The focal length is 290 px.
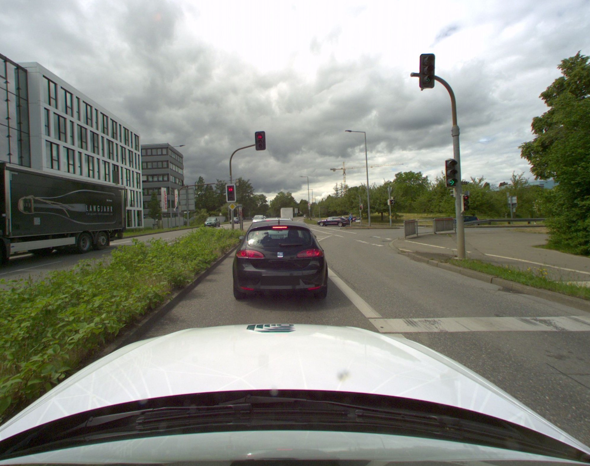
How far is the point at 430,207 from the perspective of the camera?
5063 cm

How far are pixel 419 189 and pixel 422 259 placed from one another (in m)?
59.3

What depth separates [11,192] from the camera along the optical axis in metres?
8.90

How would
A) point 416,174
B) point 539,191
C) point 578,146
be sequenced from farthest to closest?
1. point 416,174
2. point 539,191
3. point 578,146

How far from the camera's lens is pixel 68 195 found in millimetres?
11387

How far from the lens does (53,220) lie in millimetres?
10588

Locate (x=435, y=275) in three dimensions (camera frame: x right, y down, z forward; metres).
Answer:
(3.42, 1.01, 7.57)

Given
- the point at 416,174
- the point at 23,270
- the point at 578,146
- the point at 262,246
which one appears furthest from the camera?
the point at 416,174

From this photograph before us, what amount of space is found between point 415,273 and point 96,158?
4439 centimetres

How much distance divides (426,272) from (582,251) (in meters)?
7.37

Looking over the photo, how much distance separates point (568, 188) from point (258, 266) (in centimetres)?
1251

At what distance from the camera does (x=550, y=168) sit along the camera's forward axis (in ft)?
40.7

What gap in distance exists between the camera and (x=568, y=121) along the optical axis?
1079 centimetres

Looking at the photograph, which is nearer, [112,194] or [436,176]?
[112,194]

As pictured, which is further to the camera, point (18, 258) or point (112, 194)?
point (112, 194)

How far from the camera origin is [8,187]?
8788 millimetres

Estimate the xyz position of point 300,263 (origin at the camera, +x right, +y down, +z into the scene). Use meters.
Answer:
(0.07, 0.50, 5.01)

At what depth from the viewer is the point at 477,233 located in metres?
20.2

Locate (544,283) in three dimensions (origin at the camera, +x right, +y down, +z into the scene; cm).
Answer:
(453, 88, 586)

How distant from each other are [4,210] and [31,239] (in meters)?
1.50

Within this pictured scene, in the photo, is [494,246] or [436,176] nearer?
[494,246]

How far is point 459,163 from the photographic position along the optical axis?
362 inches

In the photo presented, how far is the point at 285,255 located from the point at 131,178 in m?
53.1
